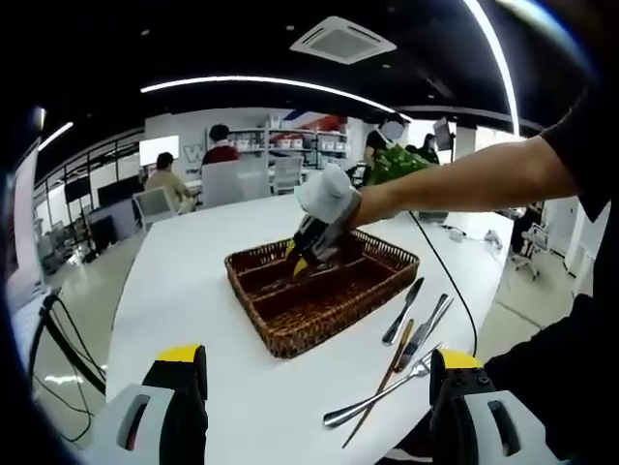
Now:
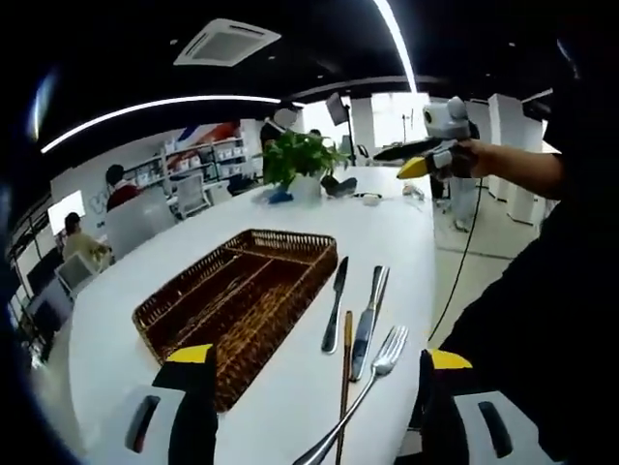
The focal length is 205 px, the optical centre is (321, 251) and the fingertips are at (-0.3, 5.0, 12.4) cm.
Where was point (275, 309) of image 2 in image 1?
[357, 297]
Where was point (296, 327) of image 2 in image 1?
[368, 317]
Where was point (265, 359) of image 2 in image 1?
[336, 331]
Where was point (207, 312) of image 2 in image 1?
[295, 280]
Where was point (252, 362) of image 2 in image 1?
[326, 330]
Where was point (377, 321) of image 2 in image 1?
[430, 334]
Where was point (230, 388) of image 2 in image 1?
[302, 342]
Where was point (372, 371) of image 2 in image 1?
[412, 369]
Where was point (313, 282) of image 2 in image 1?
[392, 288]
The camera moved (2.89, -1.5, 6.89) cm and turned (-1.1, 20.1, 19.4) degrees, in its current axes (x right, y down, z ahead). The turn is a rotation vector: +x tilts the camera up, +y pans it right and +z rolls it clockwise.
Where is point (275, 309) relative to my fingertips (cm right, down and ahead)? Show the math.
Match in image 1: (357, 297)
Lens distortion: too large to triangulate
Depth by eye: about 23.8 cm
Right of the camera: about -5.6 cm
Down from the camera: about 7.1 cm
Offset = (right, down, depth) - fingertips = (-5.6, 7.1, 23.8) - (-0.3, 5.0, 12.4) = (-5.3, 2.1, 11.4) cm
Between the fingers? no
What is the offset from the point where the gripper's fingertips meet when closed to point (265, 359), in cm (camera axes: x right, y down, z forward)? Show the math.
Match in image 1: (336, 331)
Lens distortion: too large to triangulate
Depth by eye: about 22.4 cm
Right of the camera: about -7.0 cm
Down from the camera: about 13.6 cm
Offset = (right, down, depth) - fingertips = (-7.0, 13.6, 22.4) - (-0.3, 5.0, 12.4) = (-6.7, 8.6, 10.0) cm
Between the fingers? no
